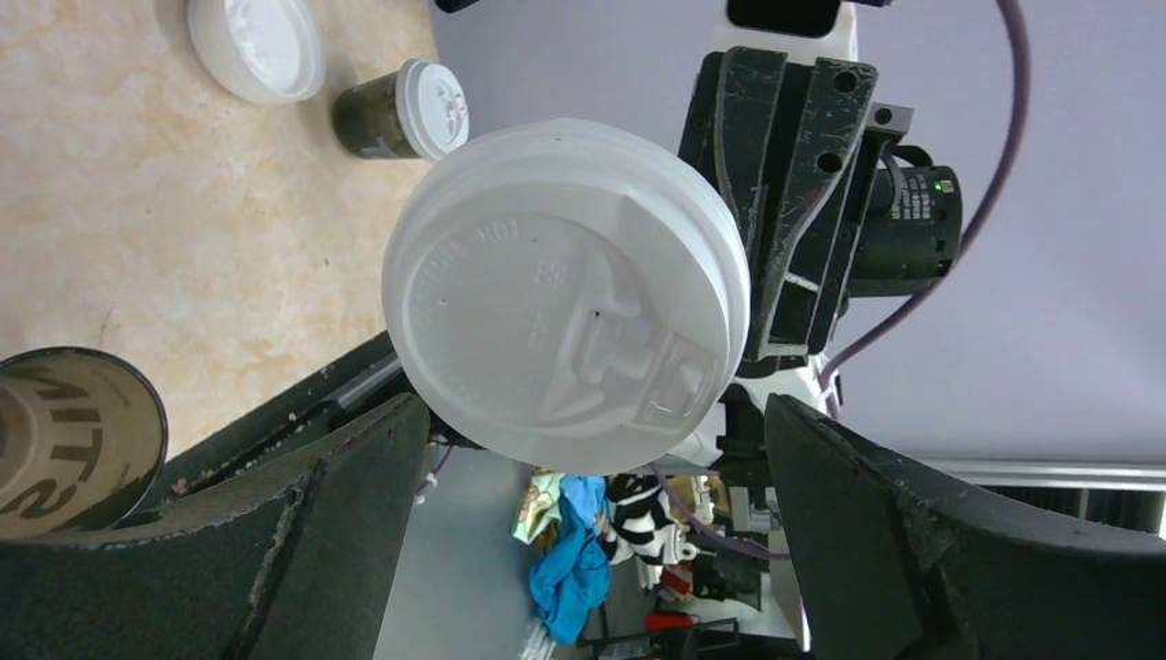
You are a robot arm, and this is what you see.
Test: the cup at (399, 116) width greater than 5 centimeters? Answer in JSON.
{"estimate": true}
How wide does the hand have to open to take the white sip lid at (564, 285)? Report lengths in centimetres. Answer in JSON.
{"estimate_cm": 8.0}
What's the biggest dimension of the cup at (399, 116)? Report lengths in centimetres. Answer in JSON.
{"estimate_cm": 12.0}
